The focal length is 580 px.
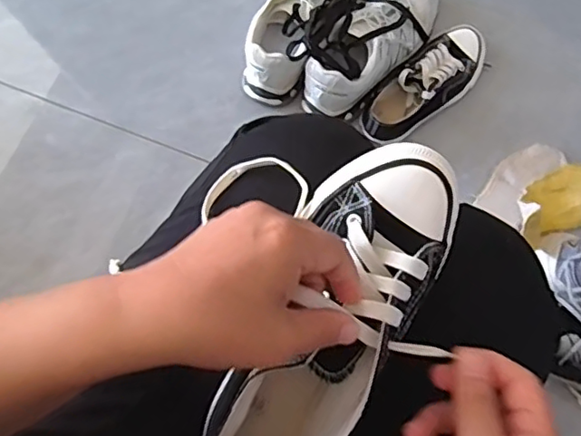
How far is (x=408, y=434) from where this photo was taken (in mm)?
349

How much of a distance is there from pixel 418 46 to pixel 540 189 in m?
0.272

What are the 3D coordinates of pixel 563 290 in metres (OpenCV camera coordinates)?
(0.334, 0.081, 0.731)

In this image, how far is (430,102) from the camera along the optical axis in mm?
823

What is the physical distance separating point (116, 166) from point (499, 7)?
66.4cm

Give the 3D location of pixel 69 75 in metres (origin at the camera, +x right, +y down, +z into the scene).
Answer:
(-0.339, -0.223, 0.874)

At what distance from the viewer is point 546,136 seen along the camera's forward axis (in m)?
0.854

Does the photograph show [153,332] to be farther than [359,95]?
No

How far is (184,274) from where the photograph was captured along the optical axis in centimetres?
27.6

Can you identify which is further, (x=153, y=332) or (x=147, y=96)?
(x=147, y=96)

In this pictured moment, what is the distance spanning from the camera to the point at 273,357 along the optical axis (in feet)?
0.962

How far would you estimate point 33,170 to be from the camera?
84.6 centimetres

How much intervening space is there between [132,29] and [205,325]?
2.400 feet

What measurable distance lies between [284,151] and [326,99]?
363 mm

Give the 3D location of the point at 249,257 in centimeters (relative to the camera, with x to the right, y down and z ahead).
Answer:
(-1.8, 1.5, 27.5)

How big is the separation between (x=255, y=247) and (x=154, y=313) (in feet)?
0.168

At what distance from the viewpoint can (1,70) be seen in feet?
2.851

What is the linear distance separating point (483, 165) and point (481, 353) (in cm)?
54.5

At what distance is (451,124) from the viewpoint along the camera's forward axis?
85.5 cm

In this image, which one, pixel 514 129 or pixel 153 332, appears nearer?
pixel 153 332

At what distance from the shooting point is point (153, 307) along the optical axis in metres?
0.267
